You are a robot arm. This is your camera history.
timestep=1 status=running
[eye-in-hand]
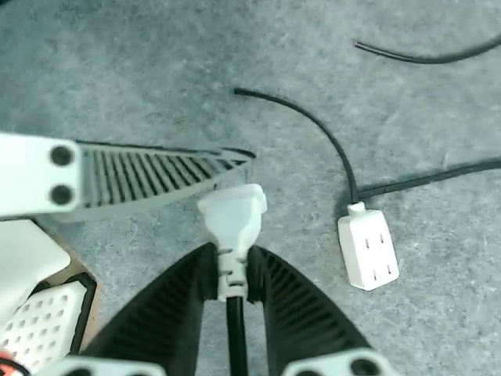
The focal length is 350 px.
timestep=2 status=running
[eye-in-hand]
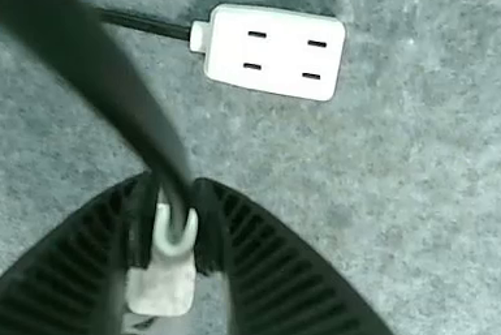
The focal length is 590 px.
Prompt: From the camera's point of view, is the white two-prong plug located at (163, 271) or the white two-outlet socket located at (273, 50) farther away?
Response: The white two-outlet socket

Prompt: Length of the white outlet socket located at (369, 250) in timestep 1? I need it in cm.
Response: Approx. 6cm

